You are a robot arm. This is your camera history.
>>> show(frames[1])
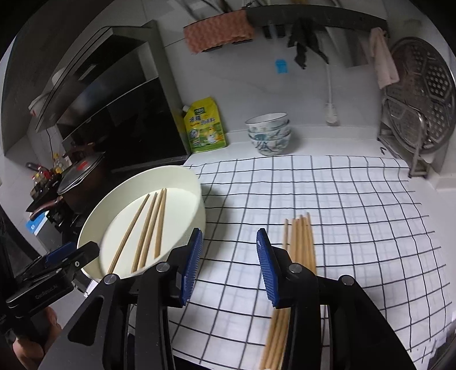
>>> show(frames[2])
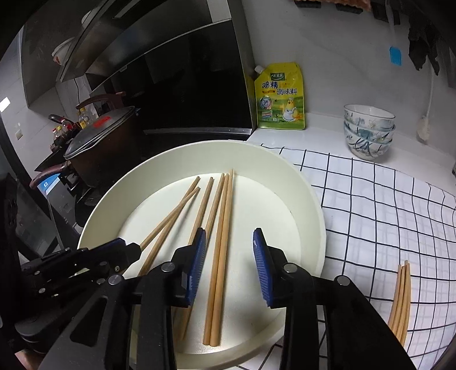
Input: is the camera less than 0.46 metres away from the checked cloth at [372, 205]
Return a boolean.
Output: True
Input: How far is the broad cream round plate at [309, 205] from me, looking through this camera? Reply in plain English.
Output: In this image, the depth of the broad cream round plate at [309, 205] is roughly 0.160 metres.
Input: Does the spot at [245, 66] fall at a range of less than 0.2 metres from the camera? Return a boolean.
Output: False
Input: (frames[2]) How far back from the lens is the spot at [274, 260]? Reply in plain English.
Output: The spot at [274, 260] is at a depth of 0.084 metres.
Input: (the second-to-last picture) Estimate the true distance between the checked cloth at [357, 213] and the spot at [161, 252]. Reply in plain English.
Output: The distance separating the checked cloth at [357, 213] and the spot at [161, 252] is roughly 0.358 metres.
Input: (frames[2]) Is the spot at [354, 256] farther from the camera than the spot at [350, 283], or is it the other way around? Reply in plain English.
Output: Measured from the camera, the farther of the spot at [354, 256] and the spot at [350, 283] is the spot at [354, 256].
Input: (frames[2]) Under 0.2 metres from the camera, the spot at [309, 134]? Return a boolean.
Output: False
